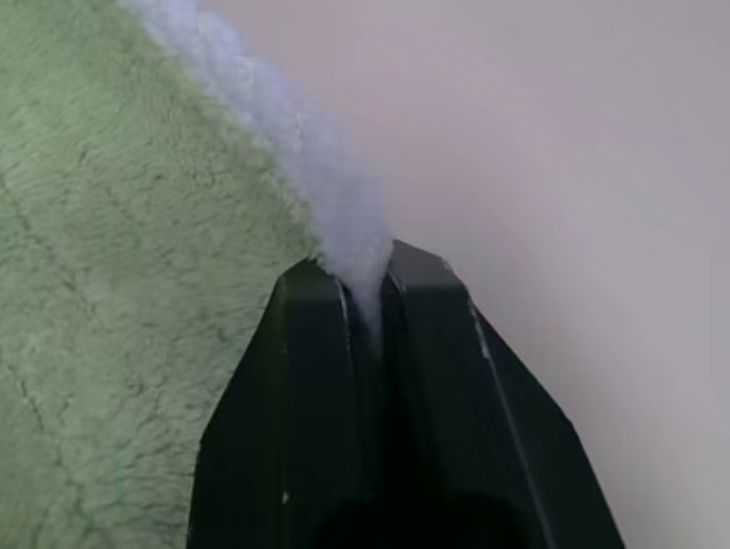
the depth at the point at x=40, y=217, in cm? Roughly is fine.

9 centimeters

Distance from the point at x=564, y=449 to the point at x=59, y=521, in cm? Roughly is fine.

5 centimeters

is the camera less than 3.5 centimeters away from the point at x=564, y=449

no

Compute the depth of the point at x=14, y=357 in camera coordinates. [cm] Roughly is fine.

9 centimeters

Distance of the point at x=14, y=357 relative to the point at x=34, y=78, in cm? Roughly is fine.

4 centimeters

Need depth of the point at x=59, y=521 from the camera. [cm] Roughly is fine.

8 centimeters

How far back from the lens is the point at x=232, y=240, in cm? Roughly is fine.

10 centimeters

